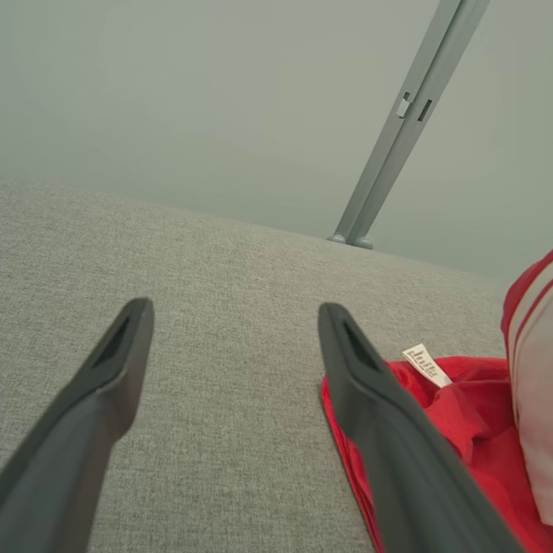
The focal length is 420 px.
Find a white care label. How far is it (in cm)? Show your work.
Pixel: (417, 356)
Edges: (410, 348), (447, 384)
Span in pixels = √((447 − 410)² + (384 − 348)²) = 52 px
Real span ≈ 3.5 cm
Depth = focal length × real span ÷ span in pixels = 420 × 3.5 ÷ 52 = 28.3 cm
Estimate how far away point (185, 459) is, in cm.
19.8
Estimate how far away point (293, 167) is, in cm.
64.8
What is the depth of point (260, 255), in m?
0.369
